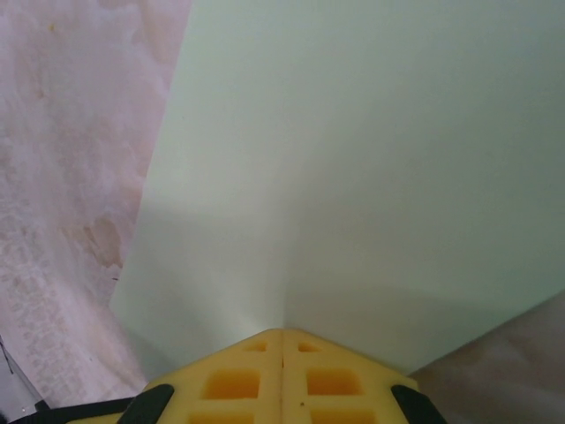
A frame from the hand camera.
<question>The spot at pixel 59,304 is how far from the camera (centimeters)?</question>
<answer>It's 24.7 centimeters away.</answer>
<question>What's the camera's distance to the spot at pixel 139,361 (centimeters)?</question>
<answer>Close to 17.8 centimeters.</answer>
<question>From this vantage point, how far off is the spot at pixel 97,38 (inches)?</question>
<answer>Around 4.6 inches.</answer>
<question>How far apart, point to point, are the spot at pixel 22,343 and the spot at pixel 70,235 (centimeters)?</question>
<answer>Approximately 32.4 centimeters.</answer>
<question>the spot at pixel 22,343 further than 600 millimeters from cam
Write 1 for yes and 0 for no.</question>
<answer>0</answer>
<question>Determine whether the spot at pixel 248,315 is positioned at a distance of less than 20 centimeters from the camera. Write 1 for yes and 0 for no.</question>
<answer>1</answer>
